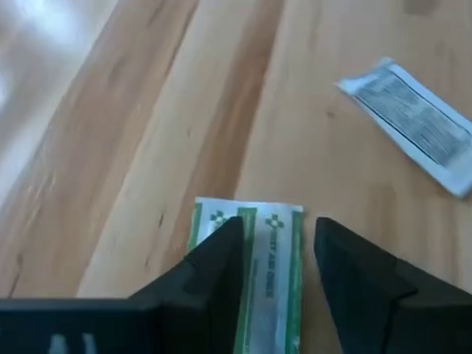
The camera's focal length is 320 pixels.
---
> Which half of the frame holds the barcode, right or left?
right
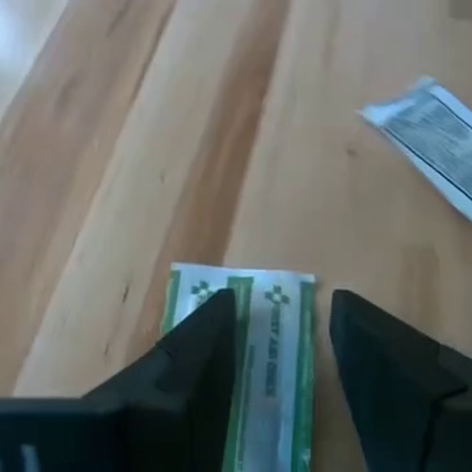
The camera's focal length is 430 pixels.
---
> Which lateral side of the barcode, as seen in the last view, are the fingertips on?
left
